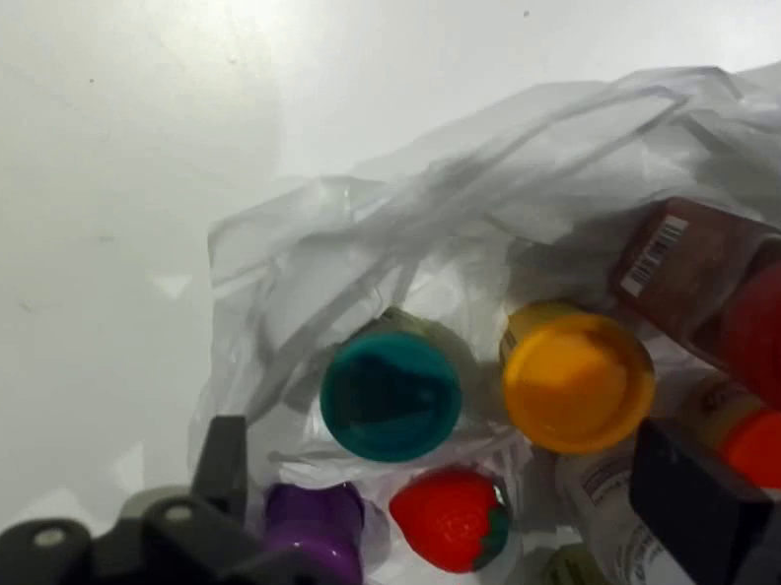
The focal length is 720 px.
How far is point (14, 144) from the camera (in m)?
0.300
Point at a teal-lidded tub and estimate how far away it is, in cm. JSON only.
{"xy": [390, 399], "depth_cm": 26.1}
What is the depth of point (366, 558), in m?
0.345
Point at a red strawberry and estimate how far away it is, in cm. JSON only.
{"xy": [451, 522], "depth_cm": 28.9}
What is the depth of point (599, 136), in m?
0.229
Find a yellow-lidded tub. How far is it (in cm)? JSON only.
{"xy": [580, 383], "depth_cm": 25.1}
